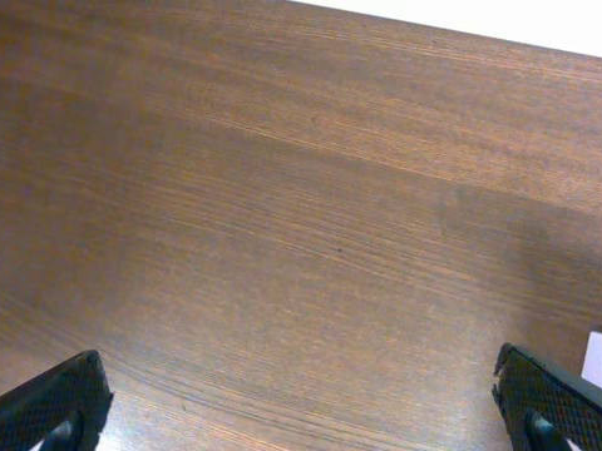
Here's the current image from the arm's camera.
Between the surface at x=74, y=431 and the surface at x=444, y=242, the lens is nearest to the surface at x=74, y=431.
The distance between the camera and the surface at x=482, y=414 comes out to 14.0in.
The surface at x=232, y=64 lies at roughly 16.9in from the camera.
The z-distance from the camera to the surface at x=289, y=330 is 15.3in.
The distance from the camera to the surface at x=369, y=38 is 16.2in.
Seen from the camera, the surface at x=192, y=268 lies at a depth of 16.1in.
